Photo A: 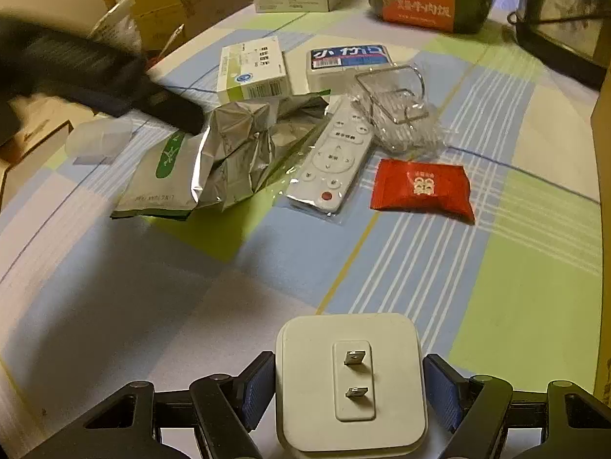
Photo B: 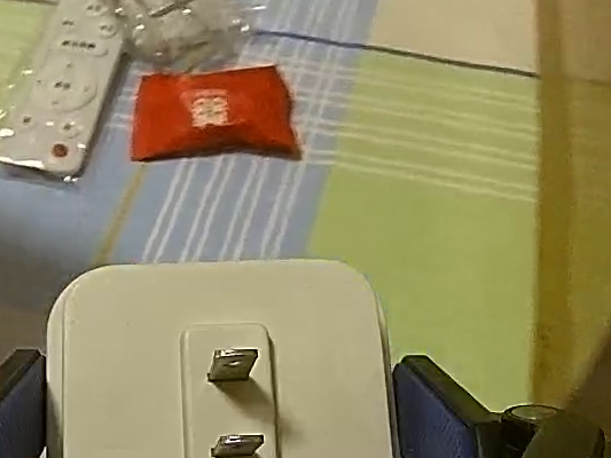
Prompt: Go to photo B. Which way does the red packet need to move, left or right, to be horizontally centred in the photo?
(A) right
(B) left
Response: A

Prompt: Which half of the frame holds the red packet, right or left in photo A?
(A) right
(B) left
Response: A

